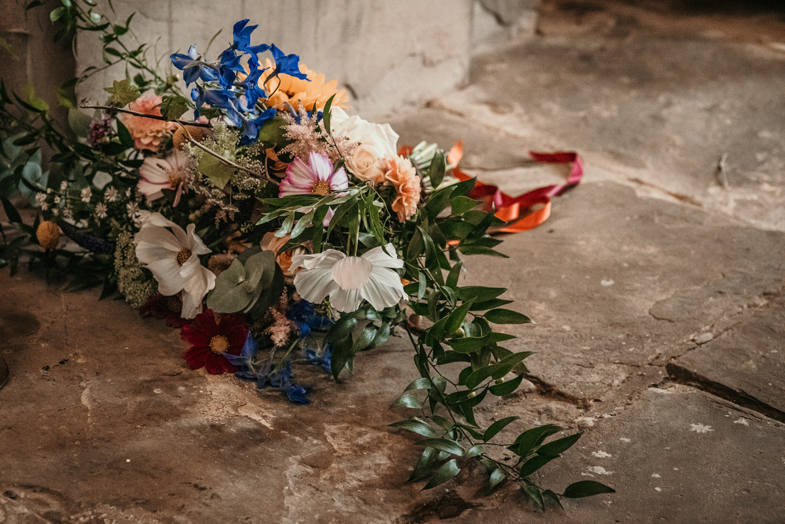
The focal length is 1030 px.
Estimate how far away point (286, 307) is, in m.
0.831
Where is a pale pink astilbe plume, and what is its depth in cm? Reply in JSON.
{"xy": [313, 139], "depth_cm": 80.5}
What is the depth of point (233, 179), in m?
0.821
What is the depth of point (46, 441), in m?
0.734
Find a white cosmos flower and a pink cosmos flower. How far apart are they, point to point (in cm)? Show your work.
White cosmos flower: at (350, 279), depth: about 71.4 cm
Pink cosmos flower: at (313, 177), depth: about 77.8 cm
Offset across the image: about 8.2 cm
Depth offset = 77.8 - 71.4 = 6.4 cm
Distance = sqrt(offset across the image^2 + depth offset^2) = sqrt(8.2^2 + 6.4^2) = 10.4 cm
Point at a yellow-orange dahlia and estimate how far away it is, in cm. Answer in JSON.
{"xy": [303, 90], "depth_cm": 85.4}
